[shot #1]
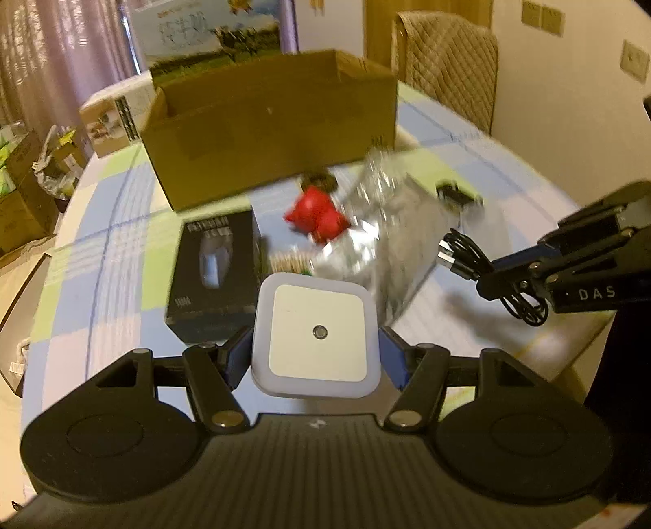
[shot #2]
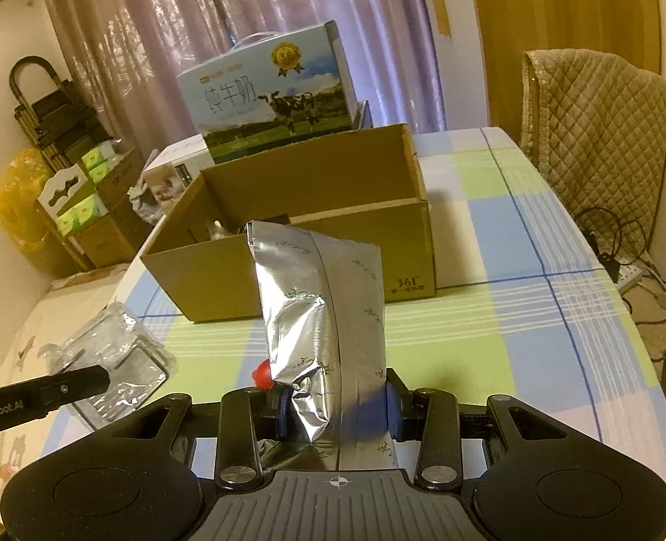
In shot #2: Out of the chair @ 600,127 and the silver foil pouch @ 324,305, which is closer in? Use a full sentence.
Depth-wise, of the chair @ 600,127 and the silver foil pouch @ 324,305, the nearer is the silver foil pouch.
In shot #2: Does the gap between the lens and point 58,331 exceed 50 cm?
Yes
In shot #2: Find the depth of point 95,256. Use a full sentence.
Point 95,256 is at a depth of 122.6 cm.
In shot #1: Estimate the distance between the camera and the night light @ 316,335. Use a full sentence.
Relative to the camera, the night light @ 316,335 sits at a depth of 13.7 cm.
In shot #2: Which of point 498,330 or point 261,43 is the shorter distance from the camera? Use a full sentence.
Between point 261,43 and point 498,330, the nearer to the camera turns out to be point 498,330.
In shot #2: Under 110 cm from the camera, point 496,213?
Yes
